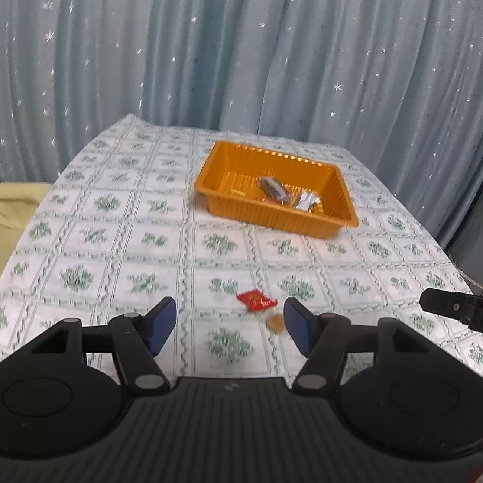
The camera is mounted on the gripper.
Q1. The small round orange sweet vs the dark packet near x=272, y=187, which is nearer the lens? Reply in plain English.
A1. Closer: the small round orange sweet

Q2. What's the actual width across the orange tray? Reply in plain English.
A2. I'd say 27.5 cm.

